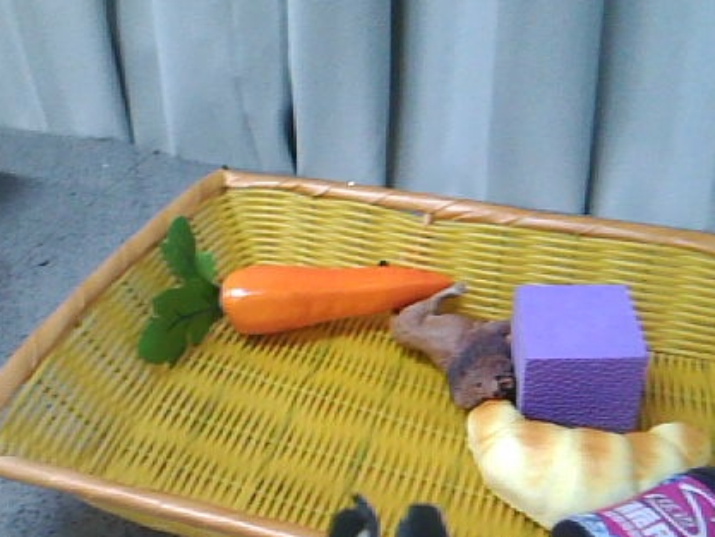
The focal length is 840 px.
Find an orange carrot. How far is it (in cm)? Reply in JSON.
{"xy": [263, 297], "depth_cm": 48.6}
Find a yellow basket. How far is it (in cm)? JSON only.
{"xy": [232, 450], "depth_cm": 43.5}
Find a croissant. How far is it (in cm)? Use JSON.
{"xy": [552, 472], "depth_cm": 37.8}
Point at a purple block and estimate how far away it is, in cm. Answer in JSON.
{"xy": [580, 347], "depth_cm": 41.3}
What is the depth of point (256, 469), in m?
0.421
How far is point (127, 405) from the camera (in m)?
0.444
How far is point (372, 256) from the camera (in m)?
0.540
